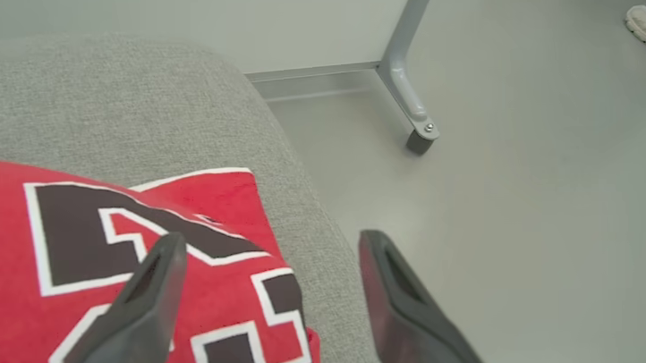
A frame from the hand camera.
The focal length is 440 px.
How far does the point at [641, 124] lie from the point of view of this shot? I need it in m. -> 1.649 meters
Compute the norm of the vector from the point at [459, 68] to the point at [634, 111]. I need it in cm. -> 65.9 centimeters
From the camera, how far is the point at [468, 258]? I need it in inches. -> 43.7 inches
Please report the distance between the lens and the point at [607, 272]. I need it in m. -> 1.213 meters
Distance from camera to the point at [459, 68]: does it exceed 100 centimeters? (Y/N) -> Y
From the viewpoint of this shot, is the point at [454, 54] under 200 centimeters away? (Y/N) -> Y
